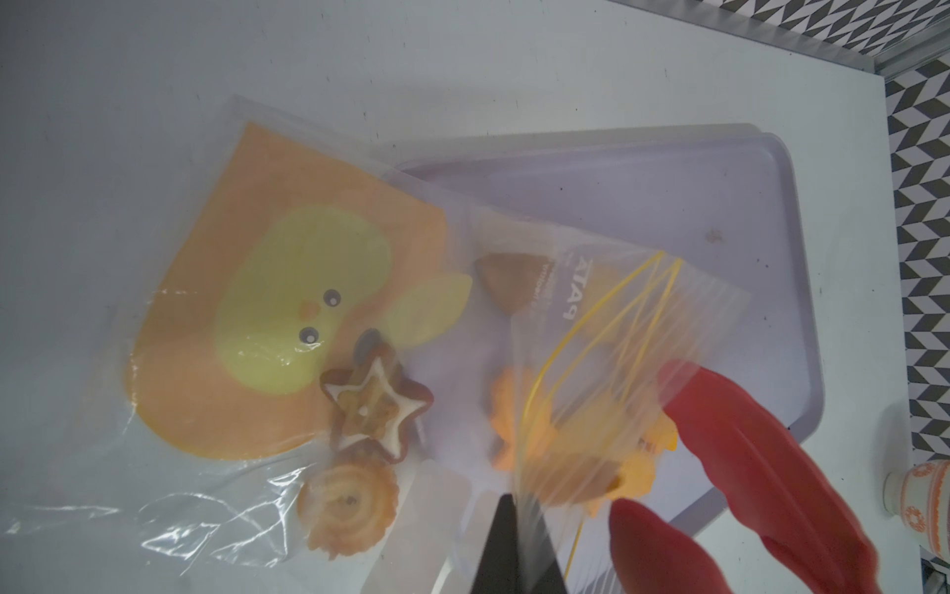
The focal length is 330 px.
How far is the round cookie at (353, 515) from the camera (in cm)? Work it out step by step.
Physical size ≈ 4.1 cm
Edges: (335, 460), (365, 551)
Size in pixels = sqrt((365 - 335)^2 + (551 - 460)^2) = 96 px
Distance from the camera = focal length * physical size / size in pixels = 330 * 4.1 / 96 = 14.1 cm
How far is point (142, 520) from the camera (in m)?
0.132
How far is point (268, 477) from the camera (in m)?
0.147
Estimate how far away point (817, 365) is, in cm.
35.5
